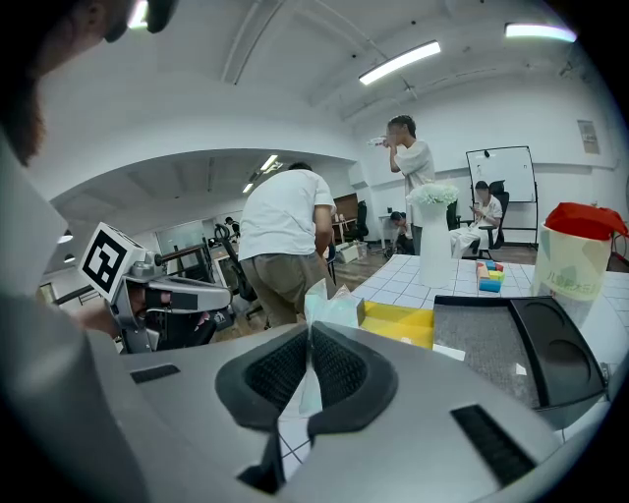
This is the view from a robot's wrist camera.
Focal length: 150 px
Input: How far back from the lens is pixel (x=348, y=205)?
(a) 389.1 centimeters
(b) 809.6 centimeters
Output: a
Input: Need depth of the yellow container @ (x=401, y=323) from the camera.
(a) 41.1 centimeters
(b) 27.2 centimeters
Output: b
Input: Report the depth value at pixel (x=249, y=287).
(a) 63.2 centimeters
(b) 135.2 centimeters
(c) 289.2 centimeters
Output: b
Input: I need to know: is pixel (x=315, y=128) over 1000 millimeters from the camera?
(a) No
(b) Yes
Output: b
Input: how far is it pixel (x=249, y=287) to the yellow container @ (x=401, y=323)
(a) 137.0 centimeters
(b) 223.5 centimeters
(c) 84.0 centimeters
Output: a
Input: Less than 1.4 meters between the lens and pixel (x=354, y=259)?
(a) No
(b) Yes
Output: a
